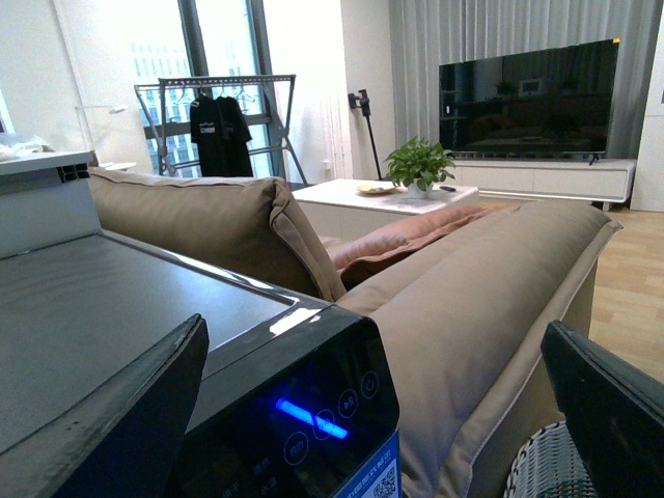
Tell me the distance from the viewpoint to the tan sofa at (488, 301).
[A] 286 mm [B] 611 mm

[B]

Estimate the distance from the camera to the lit control panel at (312, 420).
[A] 242 mm [B] 492 mm

[A]

Which object, pixel (55, 330) or pixel (493, 256), has more distance to the camera?
[A] pixel (493, 256) [B] pixel (55, 330)

[A]

